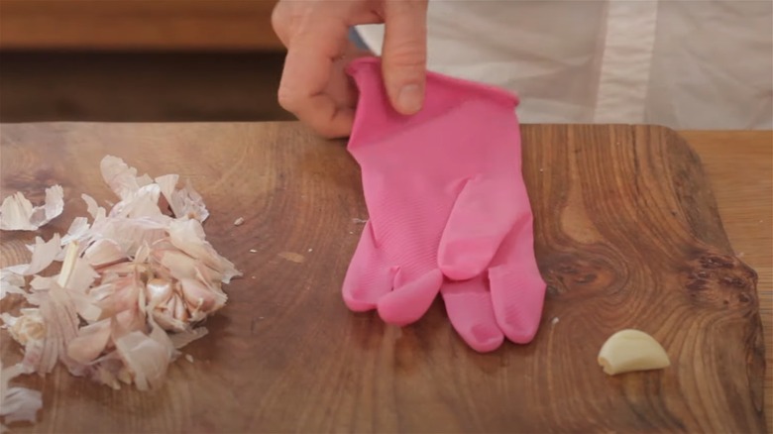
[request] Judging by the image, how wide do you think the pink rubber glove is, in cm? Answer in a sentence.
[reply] The true width of the pink rubber glove is 8.7 cm.
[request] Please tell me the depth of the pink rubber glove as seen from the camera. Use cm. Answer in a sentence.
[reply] The image puts the pink rubber glove at a depth of 75.1 cm.
